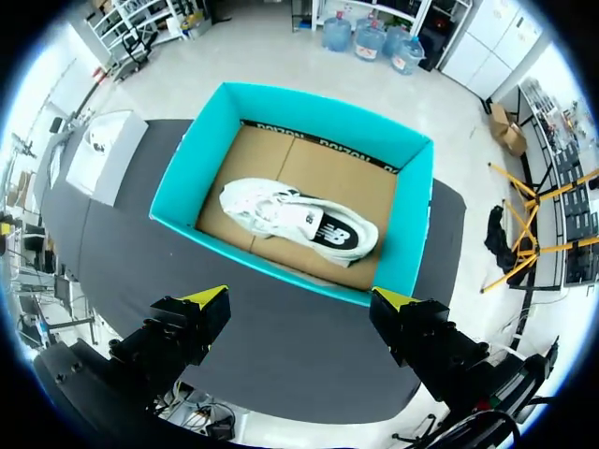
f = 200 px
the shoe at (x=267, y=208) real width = 7.2 cm
